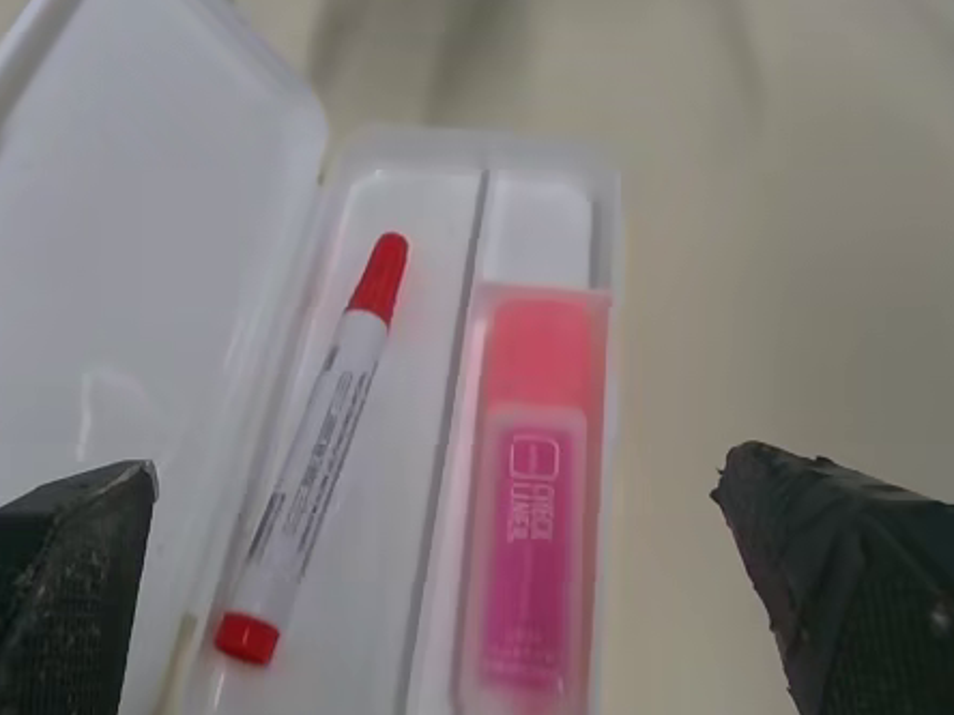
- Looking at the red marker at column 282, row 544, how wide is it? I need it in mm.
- It measures about 13mm.
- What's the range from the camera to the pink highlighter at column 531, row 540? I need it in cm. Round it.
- About 19cm.
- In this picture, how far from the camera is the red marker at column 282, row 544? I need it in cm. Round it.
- Around 20cm.
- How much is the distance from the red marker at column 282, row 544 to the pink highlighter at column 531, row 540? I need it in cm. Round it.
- roughly 6cm
